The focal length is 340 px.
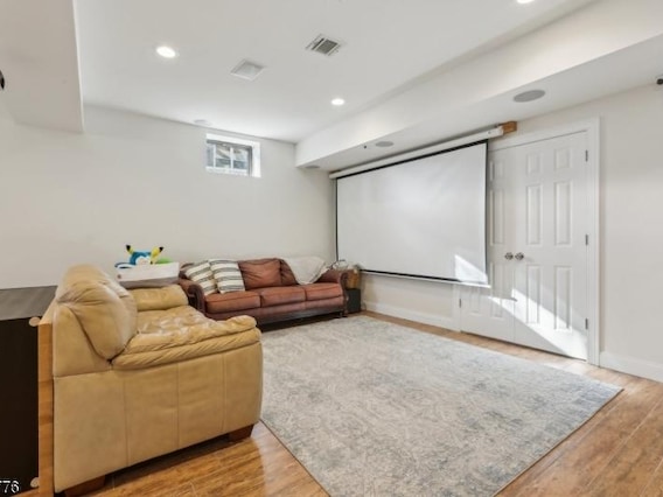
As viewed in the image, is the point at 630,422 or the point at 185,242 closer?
the point at 630,422

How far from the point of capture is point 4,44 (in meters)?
2.14

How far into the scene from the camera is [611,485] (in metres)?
1.58

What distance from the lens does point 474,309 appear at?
409 cm

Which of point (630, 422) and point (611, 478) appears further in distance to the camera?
point (630, 422)

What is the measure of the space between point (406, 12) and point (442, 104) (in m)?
1.11

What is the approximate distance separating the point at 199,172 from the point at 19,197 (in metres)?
1.94

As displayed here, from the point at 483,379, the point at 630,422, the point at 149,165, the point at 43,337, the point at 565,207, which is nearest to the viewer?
the point at 43,337

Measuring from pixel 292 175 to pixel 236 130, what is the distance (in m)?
1.14

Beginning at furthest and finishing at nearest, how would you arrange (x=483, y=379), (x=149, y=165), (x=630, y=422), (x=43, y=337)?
(x=149, y=165), (x=483, y=379), (x=630, y=422), (x=43, y=337)

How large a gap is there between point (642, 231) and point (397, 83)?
8.40 ft

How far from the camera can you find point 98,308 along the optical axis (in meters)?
1.51

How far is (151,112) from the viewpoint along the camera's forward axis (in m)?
4.21

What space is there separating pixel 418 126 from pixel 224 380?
318 cm

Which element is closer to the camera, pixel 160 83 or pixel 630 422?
pixel 630 422

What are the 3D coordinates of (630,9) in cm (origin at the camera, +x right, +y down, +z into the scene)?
(192, -153, 218)

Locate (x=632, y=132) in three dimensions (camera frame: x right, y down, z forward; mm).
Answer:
(2551, -987, 2888)

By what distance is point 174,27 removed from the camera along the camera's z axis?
2.53 m

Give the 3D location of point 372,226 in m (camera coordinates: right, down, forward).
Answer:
(0.65, -0.34, 5.31)

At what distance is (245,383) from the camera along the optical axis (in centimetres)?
187

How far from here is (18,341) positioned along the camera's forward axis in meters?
1.53

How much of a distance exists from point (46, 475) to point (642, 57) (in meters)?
4.20

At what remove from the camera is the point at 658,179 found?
275 cm
